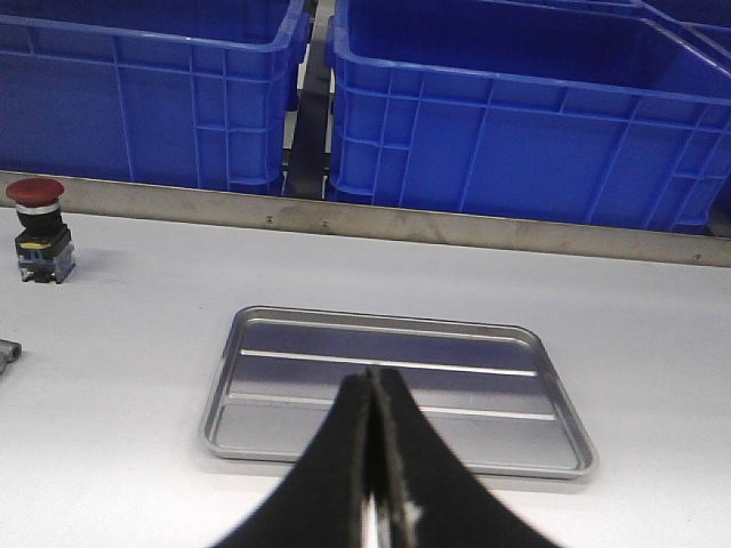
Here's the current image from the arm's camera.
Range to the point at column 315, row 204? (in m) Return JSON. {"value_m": 0.573}
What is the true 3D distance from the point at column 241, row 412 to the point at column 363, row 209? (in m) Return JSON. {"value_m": 0.281}
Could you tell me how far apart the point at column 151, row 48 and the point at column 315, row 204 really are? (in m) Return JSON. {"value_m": 0.202}
